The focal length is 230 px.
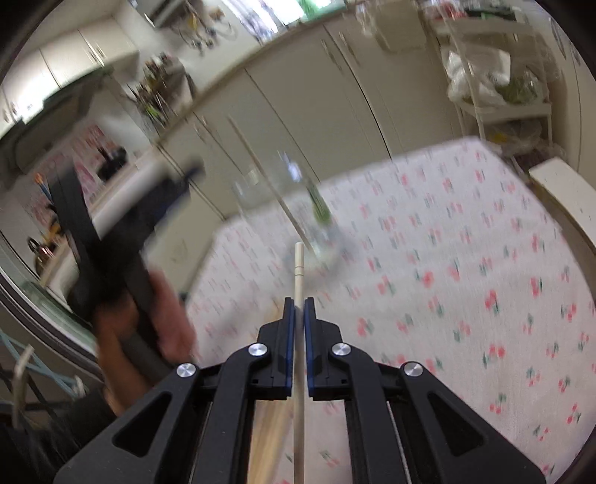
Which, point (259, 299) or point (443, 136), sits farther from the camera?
point (443, 136)

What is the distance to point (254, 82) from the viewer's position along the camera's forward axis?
0.76 m

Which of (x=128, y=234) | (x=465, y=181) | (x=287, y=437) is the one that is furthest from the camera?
(x=465, y=181)

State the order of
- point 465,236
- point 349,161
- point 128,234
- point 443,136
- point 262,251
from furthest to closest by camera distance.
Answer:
1. point 349,161
2. point 443,136
3. point 262,251
4. point 465,236
5. point 128,234

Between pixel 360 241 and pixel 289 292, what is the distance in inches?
3.86

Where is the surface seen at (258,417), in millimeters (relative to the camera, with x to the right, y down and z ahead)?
(-38, 155, 166)

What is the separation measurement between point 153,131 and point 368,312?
2.04m

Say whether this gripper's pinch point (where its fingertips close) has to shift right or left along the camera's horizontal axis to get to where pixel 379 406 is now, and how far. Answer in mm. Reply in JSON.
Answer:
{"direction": "right", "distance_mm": 21}

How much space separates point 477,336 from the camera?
0.12 meters

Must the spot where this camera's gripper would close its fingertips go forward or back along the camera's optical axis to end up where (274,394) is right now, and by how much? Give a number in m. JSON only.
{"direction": "back", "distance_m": 0.065}

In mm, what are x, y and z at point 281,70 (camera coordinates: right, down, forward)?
(-71, -706, 696)

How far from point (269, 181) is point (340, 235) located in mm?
112

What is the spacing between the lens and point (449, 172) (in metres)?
0.23

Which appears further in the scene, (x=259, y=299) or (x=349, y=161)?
(x=349, y=161)

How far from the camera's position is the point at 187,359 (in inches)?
6.09

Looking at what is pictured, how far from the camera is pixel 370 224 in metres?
0.26

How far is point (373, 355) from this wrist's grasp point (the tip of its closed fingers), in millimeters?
81

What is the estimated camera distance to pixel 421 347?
144 millimetres

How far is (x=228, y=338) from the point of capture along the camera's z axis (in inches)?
10.02

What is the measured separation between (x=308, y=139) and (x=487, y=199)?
2.931 feet

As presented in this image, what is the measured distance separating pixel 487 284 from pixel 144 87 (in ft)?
6.96

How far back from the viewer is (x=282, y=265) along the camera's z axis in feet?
0.96

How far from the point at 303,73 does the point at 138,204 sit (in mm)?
872

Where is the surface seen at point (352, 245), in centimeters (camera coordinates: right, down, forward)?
(5.9, -0.4, 25.3)

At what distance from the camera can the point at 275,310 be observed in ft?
0.82

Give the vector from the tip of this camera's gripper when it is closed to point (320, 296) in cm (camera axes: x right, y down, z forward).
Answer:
(2.0, 1.2, 10.1)

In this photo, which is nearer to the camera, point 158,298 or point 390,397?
point 390,397
